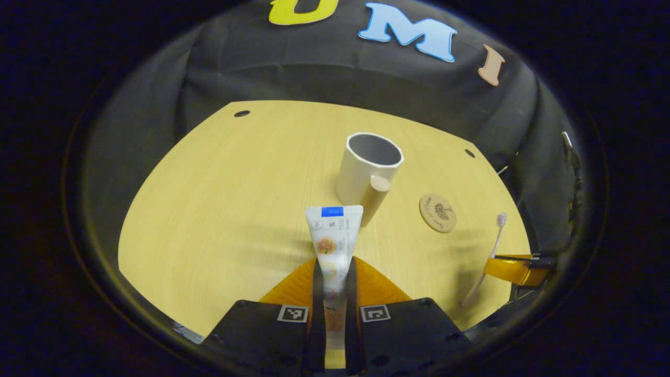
### Okay, the spot at pixel (268, 274) versus the spot at pixel (313, 125): which one's closer to the camera?
spot at pixel (268, 274)

### Depth estimate for the spot at pixel (208, 166), please. Use centimeters. Just the number.
27.5

### What distance is the spot at pixel (345, 246) from the camera at? Use centimeters. Just the number.
12.3

### The spot at pixel (345, 246) is how far from the spot at pixel (313, 125)? Use centimeters. Just the number.
40.1

### Tell me how far into the scene the spot at pixel (200, 199) sits, measured from the camera. Use centimeters. Just the number.
22.4

